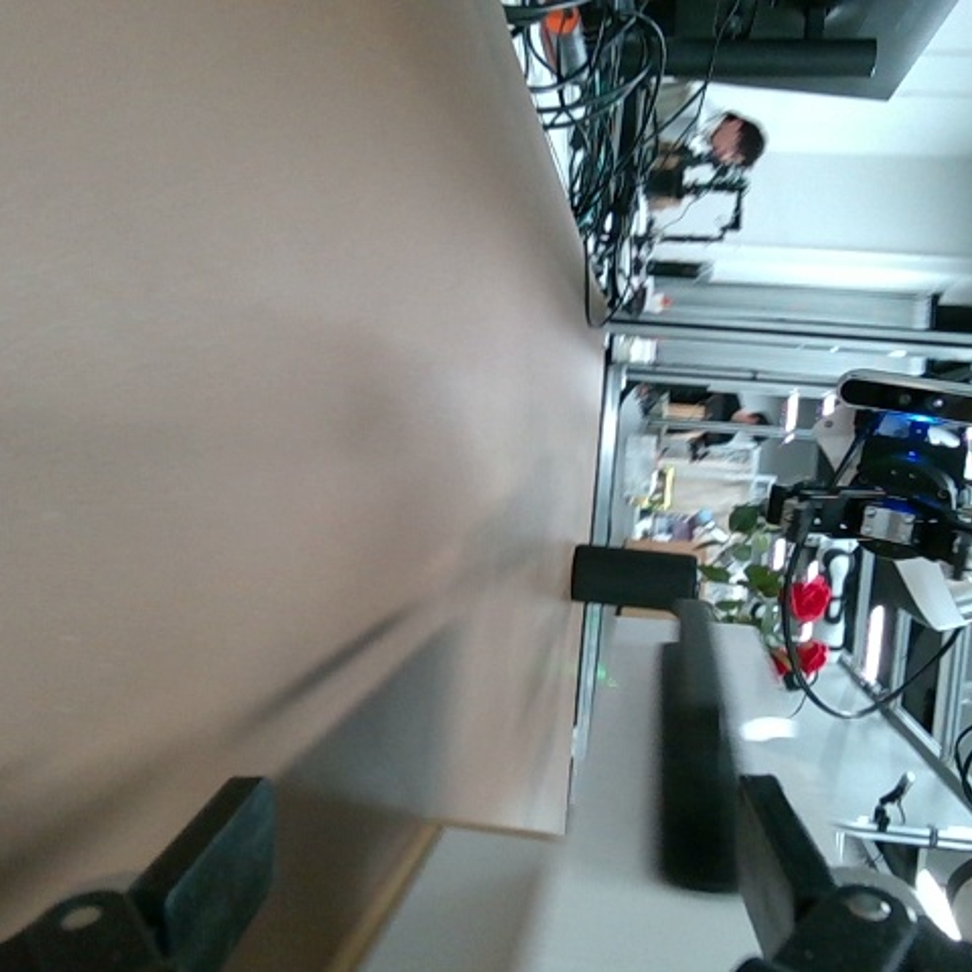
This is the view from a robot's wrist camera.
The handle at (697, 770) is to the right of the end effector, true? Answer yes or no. Yes
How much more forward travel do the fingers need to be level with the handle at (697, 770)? 12.0 centimetres
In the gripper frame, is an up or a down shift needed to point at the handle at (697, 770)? Down
